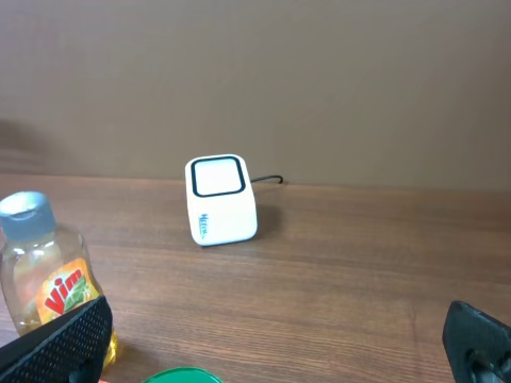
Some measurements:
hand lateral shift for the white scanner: 7.9 cm left.
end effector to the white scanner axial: 35.1 cm.
